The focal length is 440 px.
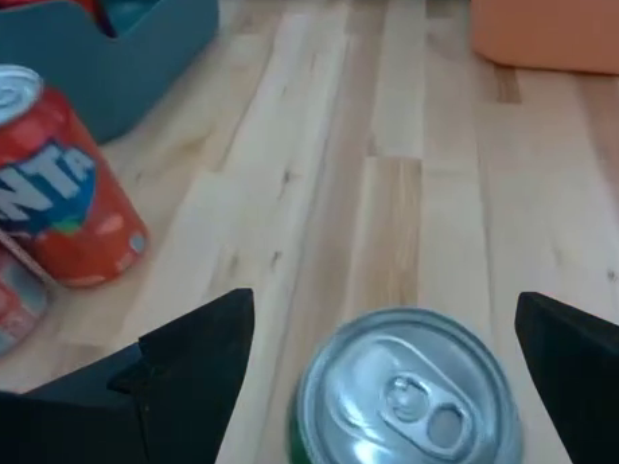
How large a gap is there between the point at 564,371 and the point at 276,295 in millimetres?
204

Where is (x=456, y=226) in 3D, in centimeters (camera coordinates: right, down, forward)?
(10.1, -0.4, 29.2)

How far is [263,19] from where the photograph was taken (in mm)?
513

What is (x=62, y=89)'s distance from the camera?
33.5 cm

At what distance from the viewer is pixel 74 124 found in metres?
0.23

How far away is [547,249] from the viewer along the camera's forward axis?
27.2 cm

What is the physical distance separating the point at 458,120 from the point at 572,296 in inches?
7.06

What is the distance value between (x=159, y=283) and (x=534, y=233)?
0.25 m

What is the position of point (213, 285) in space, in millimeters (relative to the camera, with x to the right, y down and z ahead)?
(-61, 34, 284)

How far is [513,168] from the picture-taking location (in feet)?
1.05

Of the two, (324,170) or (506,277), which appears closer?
(506,277)

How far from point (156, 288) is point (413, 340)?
0.21 m

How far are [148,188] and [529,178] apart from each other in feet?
0.95

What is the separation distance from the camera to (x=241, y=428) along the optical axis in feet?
0.74

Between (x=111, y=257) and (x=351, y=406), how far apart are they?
0.22m

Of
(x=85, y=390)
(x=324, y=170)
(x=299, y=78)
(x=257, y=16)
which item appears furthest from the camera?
(x=257, y=16)

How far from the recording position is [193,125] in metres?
0.40

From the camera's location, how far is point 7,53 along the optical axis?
0.31 metres

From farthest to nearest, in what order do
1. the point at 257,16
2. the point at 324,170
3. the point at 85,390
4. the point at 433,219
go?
1. the point at 257,16
2. the point at 324,170
3. the point at 433,219
4. the point at 85,390

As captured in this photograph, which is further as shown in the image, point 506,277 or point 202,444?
point 506,277

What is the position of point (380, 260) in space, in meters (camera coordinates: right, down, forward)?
(0.046, 0.019, 0.282)

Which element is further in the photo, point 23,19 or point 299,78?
point 299,78

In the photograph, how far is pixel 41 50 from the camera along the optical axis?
0.31 metres
